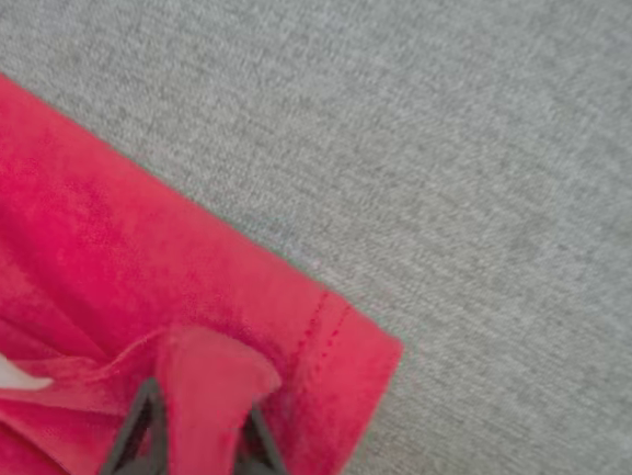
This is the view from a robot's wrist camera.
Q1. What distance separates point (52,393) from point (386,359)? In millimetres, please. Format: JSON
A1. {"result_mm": 68}

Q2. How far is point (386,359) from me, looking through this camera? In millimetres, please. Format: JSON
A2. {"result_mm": 111}

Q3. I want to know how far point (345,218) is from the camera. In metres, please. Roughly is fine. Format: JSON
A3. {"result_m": 0.11}

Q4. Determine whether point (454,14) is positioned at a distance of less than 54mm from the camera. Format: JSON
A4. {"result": false}

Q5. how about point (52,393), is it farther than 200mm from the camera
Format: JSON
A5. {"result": false}

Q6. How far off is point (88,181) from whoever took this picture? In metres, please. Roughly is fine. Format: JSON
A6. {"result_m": 0.11}

